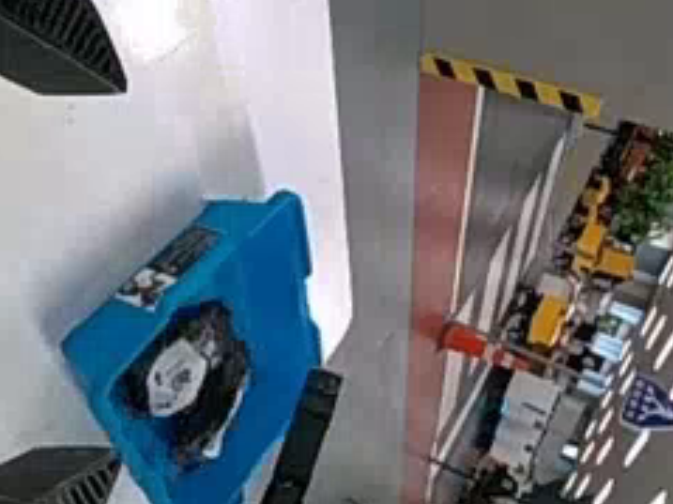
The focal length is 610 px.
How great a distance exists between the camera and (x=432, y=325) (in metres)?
4.81

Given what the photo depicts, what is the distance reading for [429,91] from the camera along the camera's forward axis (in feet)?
9.90

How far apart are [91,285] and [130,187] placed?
78 millimetres

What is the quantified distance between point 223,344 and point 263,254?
3.57 inches

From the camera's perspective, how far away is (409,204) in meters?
3.41

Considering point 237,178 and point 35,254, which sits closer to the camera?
point 35,254

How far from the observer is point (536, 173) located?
6.35 m

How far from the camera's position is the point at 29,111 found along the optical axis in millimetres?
363

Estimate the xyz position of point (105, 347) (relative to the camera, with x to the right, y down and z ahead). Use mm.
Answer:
(-157, 66, 416)

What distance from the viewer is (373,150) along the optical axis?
2719 millimetres

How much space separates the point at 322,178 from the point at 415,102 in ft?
7.62

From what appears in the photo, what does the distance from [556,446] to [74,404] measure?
9.94 m

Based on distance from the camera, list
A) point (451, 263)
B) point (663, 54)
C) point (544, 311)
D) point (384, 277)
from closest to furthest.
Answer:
point (663, 54) < point (384, 277) < point (451, 263) < point (544, 311)

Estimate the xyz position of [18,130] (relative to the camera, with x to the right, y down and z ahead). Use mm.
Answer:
(-186, -71, 360)

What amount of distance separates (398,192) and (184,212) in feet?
8.89

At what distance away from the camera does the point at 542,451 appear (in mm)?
9274

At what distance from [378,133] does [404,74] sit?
0.28 m

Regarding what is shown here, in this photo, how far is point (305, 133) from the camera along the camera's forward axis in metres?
0.64

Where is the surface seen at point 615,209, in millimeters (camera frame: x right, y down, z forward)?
(4803, -727, 10407)

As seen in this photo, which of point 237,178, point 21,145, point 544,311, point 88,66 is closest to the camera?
point 88,66

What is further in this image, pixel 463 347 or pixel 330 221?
pixel 463 347

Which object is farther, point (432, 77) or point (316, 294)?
point (432, 77)

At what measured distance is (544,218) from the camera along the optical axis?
7.88m
